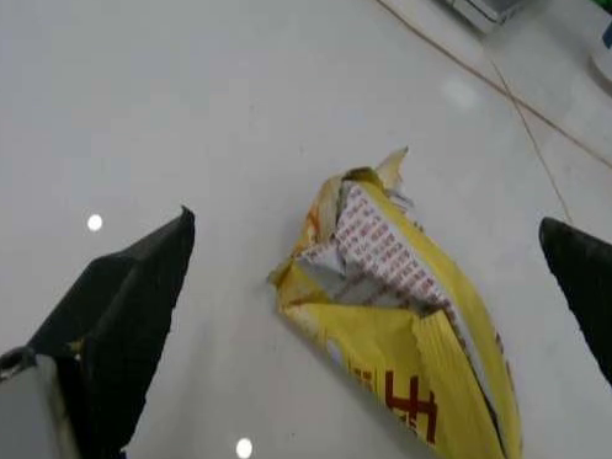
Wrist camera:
Need depth of the surface at <512, 43> from the camera. Tell me briefly. -> The z-distance from the camera to the surface at <512, 43> is 320 millimetres.
Need depth of the surface at <520, 165> from the camera. Tell me briefly. -> The z-distance from the camera to the surface at <520, 165> is 235 millimetres.
Need depth of the surface at <333, 411> from the camera. Tell me briefly. -> The z-distance from the camera to the surface at <333, 411> is 135 millimetres.
Need depth of the surface at <610, 164> from the camera. Tell me briefly. -> The z-distance from the camera to the surface at <610, 164> is 263 millimetres.
Need depth of the surface at <495, 399> from the camera. Tell me briefly. -> The z-distance from the camera to the surface at <495, 399> is 113 millimetres.
Need depth of the surface at <526, 371> from the camera. Tell me briefly. -> The z-distance from the camera to the surface at <526, 371> is 162 millimetres.
